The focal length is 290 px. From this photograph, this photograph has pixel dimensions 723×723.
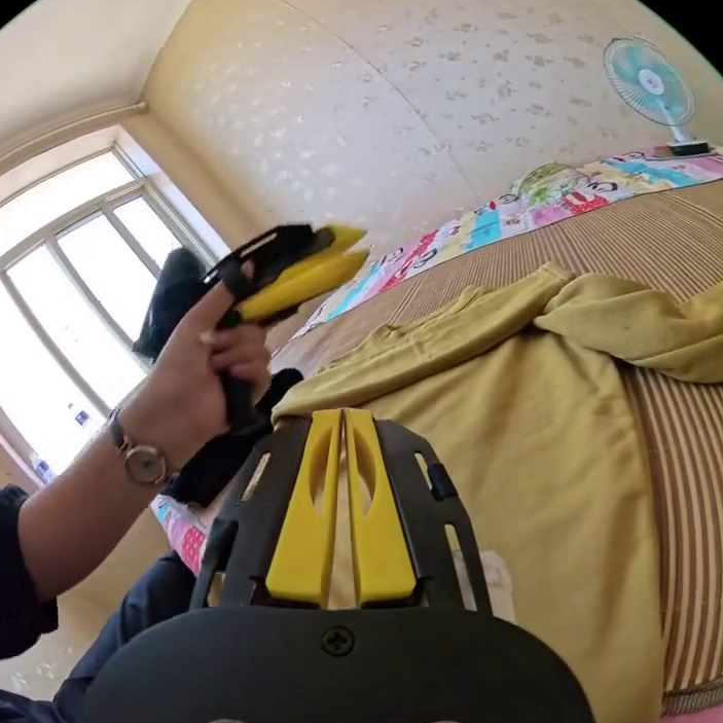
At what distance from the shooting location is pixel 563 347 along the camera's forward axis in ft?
0.912

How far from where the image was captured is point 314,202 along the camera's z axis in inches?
70.13

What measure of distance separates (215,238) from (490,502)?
2.307 metres

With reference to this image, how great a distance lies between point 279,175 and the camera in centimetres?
173.5

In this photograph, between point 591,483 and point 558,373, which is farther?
point 558,373

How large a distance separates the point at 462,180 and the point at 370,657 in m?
1.758

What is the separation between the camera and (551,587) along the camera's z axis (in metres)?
0.108

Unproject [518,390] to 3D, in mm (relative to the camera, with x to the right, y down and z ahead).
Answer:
(157, 23, 266)

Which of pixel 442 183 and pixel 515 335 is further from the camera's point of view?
pixel 442 183

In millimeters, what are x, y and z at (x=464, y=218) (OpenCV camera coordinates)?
(519, -737, 1364)

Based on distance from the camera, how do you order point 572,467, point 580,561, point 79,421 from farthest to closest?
point 79,421 > point 572,467 > point 580,561

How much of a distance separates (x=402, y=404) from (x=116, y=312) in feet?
6.684

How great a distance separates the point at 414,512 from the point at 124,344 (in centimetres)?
201.8

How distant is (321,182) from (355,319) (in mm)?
1271

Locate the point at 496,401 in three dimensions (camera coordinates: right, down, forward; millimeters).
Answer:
(135, 36, 272)

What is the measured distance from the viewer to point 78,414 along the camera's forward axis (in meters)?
1.082

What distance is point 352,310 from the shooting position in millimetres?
1078

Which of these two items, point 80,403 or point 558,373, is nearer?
point 558,373

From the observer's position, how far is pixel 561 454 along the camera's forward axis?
0.181 m

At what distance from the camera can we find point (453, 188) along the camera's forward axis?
4.625ft

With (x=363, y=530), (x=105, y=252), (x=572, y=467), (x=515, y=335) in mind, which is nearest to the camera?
(x=363, y=530)

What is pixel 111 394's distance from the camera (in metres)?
1.314

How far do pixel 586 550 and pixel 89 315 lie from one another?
2.267 metres
